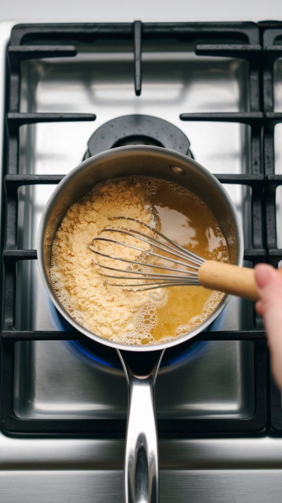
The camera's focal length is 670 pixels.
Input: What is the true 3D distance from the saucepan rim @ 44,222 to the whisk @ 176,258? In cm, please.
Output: 14.0 centimetres
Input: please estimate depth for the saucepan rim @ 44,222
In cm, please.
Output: 59.4 centimetres
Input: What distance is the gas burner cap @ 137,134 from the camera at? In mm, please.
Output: 652 millimetres
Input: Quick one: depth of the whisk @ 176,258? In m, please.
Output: 0.659 metres
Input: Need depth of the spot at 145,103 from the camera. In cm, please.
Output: 68.3 centimetres
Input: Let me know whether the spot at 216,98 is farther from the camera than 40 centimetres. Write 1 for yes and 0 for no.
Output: 1
